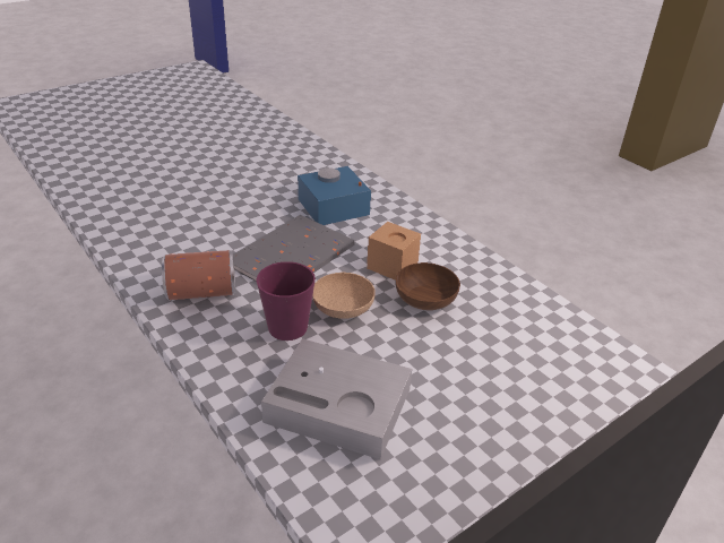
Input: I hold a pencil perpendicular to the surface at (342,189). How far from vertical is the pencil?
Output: 1°
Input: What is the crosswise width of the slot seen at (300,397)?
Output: 18 mm
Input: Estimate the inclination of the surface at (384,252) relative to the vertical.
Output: 0°
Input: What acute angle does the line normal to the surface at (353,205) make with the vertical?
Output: 90°
